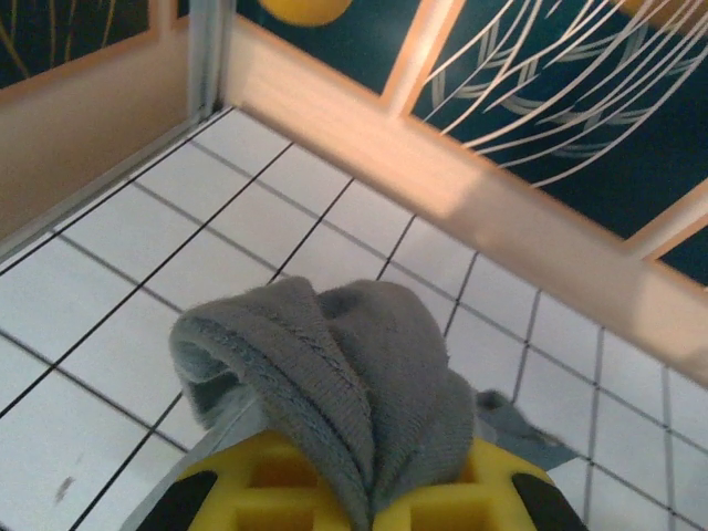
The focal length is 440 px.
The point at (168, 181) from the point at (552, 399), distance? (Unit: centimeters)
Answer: 51.3 cm
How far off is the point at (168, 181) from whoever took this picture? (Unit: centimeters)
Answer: 50.9 cm
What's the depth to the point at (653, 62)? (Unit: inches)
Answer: 15.9 in
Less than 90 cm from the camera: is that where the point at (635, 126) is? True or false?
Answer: true
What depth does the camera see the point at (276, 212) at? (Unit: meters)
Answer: 0.532 m
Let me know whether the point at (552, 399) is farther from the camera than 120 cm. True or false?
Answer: false
